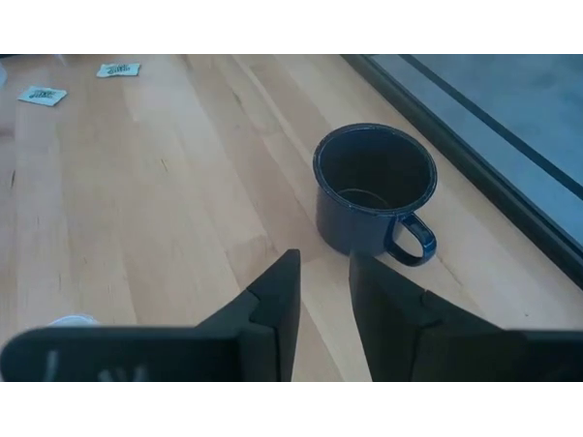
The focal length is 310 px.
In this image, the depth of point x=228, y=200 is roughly 35.2 centimeters.
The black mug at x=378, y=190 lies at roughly 33.5 centimeters from the camera.
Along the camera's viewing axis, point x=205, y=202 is 35.0 centimeters out.
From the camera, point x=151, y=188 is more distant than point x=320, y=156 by 8.9 centimeters.
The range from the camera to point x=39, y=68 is 48.8 centimeters.
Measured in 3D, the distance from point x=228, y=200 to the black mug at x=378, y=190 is 16.5 centimeters.
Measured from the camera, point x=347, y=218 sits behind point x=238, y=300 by 19.6 centimeters.
